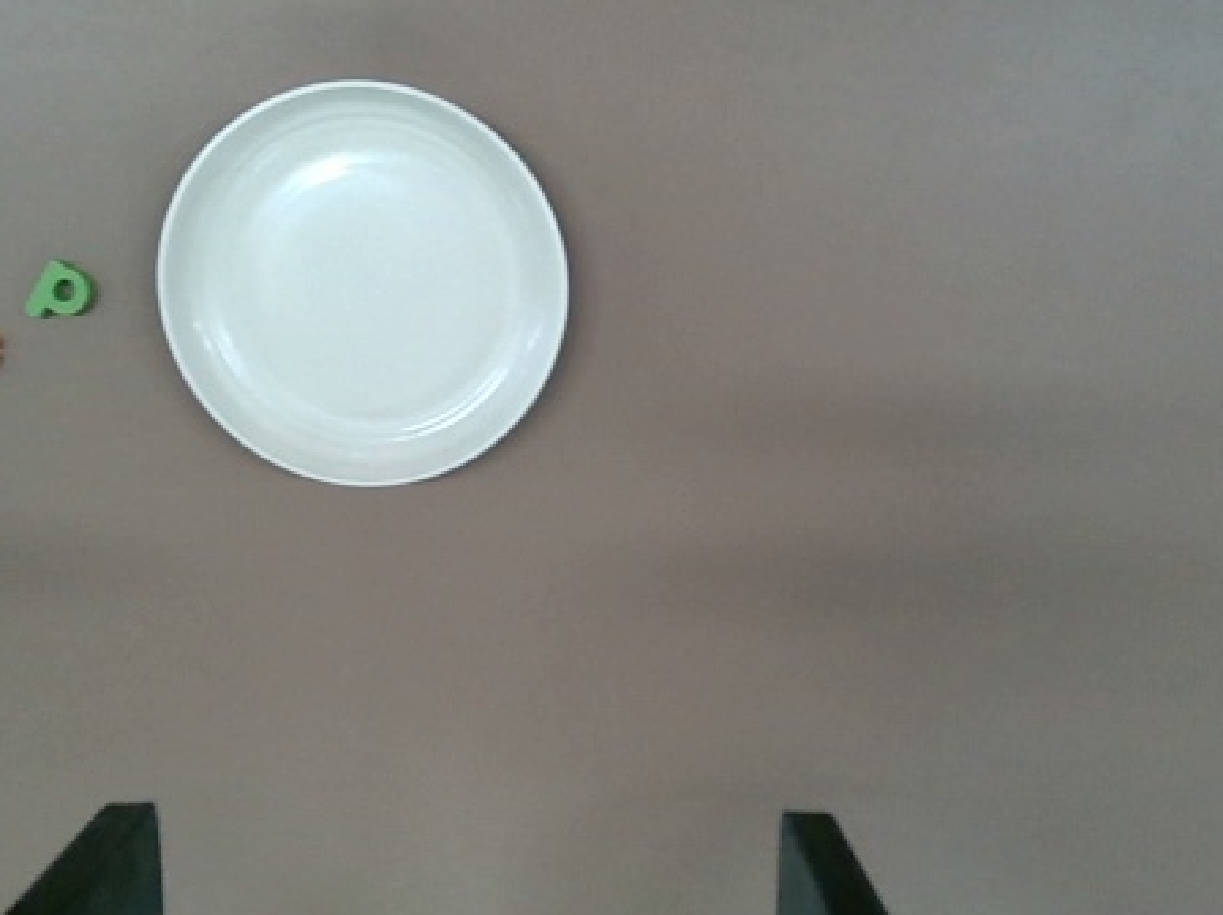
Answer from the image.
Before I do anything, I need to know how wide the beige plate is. around 0.200 m
